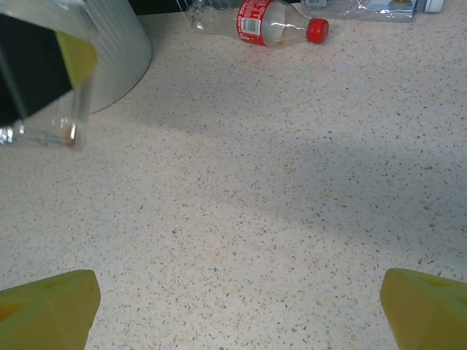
In which direction, right or left, would the red cap at column 318, row 27 travel across the frame if it were taken away from the middle? -> Right.
If a grasp were aimed at the exact centre of this view, on which side of the gripper would the red cap at column 318, row 27 be, right or left? -> Right.
